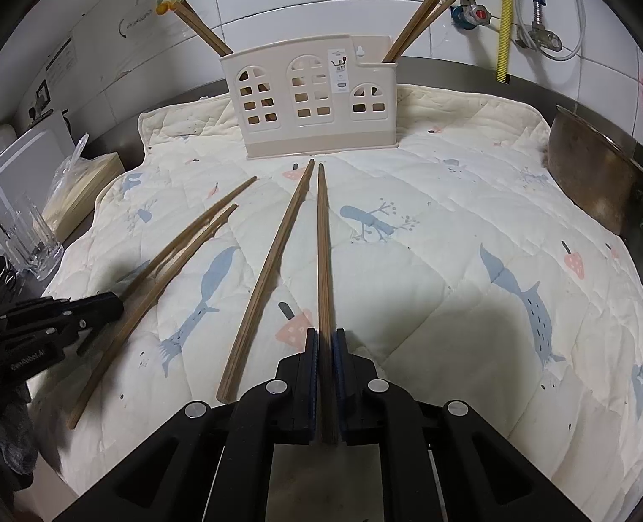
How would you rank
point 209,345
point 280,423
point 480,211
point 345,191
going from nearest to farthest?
point 280,423 → point 209,345 → point 480,211 → point 345,191

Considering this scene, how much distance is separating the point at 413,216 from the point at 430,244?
0.107 ft

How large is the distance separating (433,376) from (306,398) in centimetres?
6.7

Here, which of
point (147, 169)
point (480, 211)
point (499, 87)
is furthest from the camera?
point (147, 169)

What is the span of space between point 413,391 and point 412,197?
0.158m

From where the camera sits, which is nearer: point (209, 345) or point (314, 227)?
point (209, 345)

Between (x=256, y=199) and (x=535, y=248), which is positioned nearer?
(x=535, y=248)

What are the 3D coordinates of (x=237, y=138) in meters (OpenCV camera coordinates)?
(-0.136, -0.201, 0.377)

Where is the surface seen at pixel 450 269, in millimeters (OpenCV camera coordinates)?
(80, 5, 148)

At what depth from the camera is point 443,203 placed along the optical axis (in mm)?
198

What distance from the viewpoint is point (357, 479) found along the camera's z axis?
0.078m

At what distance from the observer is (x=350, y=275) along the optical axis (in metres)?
0.157

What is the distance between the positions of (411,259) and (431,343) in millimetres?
58

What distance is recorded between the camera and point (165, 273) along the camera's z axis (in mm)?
178

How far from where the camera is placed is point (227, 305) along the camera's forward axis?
0.495ft

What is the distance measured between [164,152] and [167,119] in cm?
6.2

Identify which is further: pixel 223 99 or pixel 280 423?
pixel 223 99

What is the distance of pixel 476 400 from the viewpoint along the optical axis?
0.302 ft

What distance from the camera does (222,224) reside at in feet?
0.703

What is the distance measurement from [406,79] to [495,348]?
1.259ft

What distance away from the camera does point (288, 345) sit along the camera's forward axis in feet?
0.420

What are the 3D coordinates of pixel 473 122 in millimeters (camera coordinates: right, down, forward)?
(234, -219, 311)

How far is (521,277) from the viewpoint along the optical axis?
133mm
